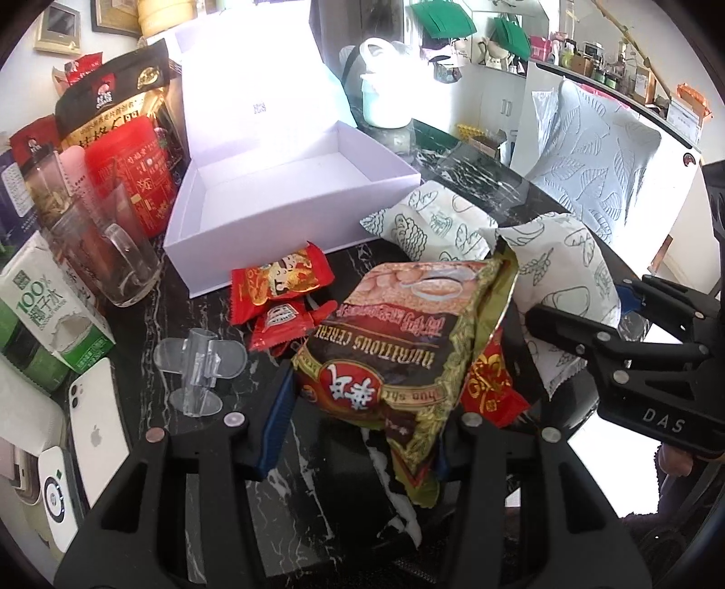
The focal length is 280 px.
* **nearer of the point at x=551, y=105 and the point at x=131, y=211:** the point at x=131, y=211
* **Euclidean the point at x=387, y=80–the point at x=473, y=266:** 0.472 m
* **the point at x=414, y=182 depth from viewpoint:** 0.219 m
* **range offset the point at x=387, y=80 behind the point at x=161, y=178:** 0.132 m
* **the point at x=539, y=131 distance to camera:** 1.177 m
